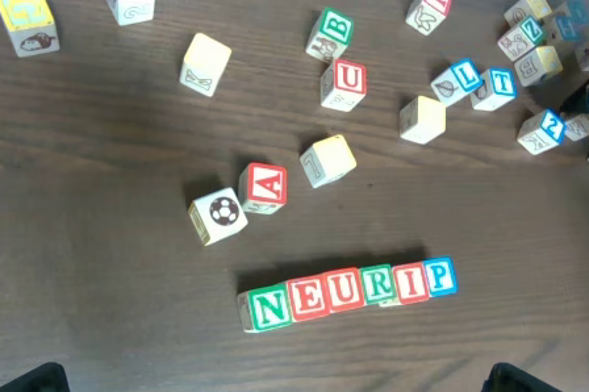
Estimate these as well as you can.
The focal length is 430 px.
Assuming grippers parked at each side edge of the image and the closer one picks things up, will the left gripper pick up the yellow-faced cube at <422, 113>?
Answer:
no
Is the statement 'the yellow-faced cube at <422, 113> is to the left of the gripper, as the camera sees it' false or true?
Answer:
false
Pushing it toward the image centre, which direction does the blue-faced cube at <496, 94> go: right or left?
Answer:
left
